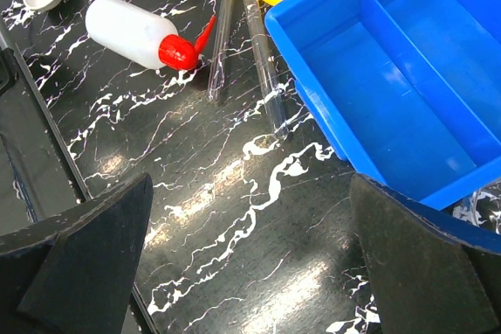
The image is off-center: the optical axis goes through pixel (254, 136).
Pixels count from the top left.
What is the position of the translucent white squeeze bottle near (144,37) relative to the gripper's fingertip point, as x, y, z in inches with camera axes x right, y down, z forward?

(-4.6, -5.0, 8.5)

